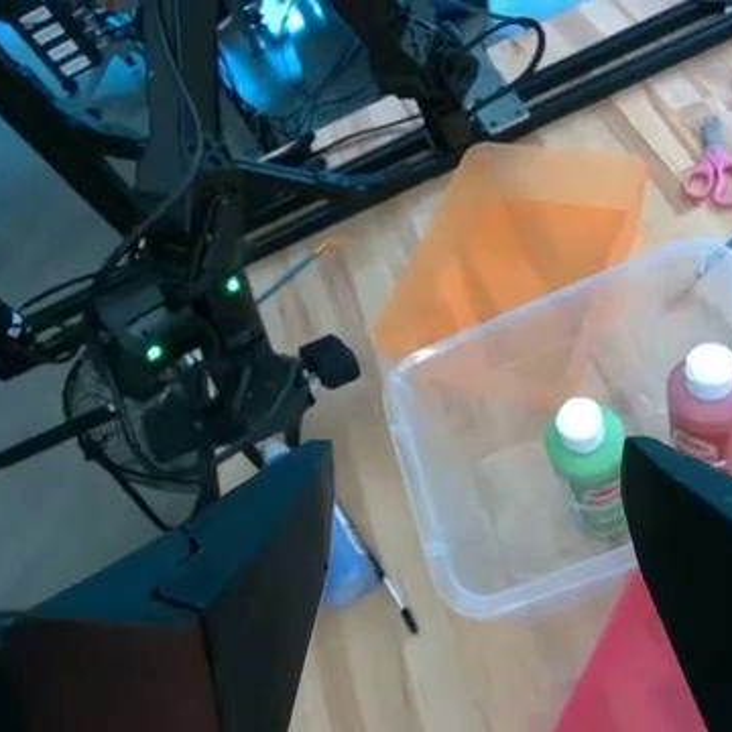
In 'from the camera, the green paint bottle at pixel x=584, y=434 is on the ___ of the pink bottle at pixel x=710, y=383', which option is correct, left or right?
Left
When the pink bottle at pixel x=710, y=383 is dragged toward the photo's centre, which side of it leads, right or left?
Left
